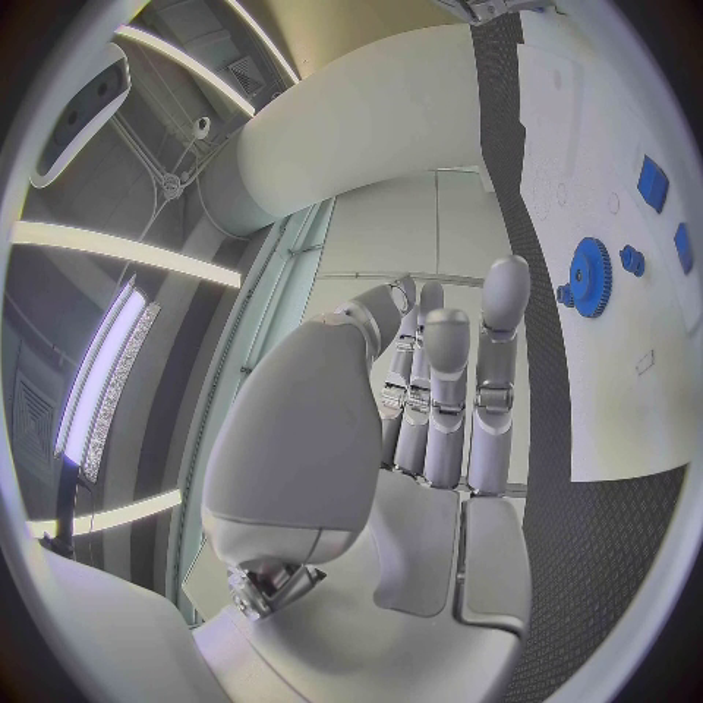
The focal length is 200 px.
Give the depth of the surface at (447, 236) relative to the camera. Report lengths in meters. Answer in JSON.
=> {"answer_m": 1.11}
Find the depth of the surface at (380, 164). Report lengths in meters. Answer in JSON.
=> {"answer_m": 0.89}
How far away does the surface at (236, 328) sit from the point where this was shot? Report lengths in meters. Answer in JSON.
=> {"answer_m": 1.54}
